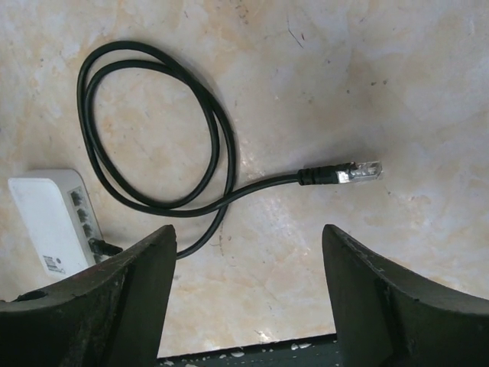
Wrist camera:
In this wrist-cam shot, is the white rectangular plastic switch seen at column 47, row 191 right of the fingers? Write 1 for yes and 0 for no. 0
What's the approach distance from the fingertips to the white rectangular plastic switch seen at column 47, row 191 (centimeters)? 8.9 cm
